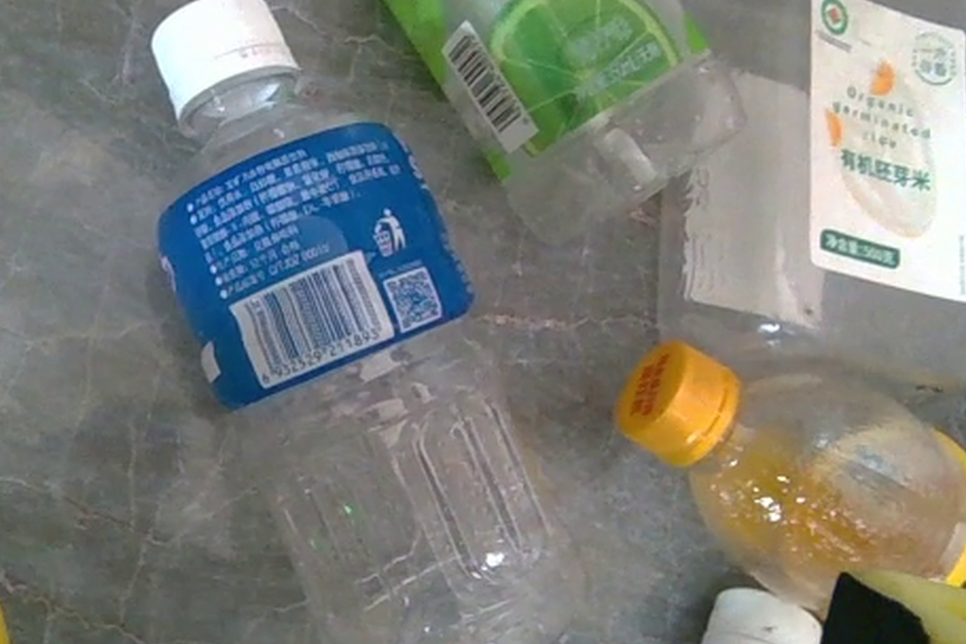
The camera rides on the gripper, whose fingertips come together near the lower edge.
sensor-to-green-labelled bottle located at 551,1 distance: 20.3 centimeters.
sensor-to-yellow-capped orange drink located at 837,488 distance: 21.2 centimeters.
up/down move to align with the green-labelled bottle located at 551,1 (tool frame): Up 5.1 centimeters.
